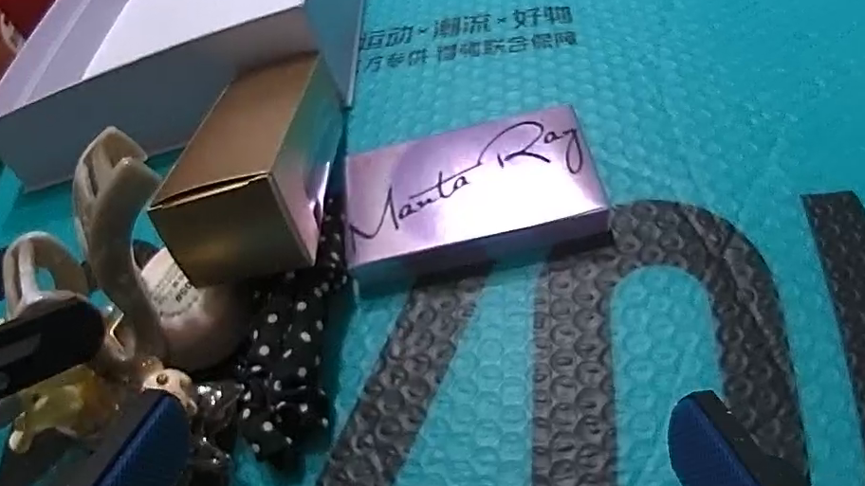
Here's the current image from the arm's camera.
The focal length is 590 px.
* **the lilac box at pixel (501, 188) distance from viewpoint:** 19.5 centimeters
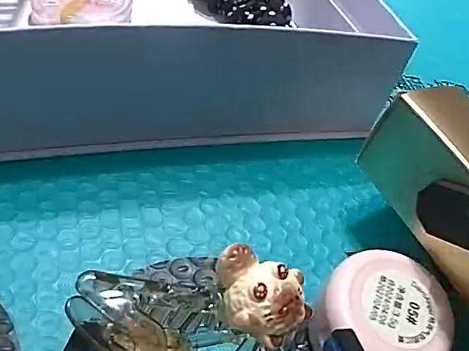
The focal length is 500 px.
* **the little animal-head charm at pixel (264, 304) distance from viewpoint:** 10.1 centimeters
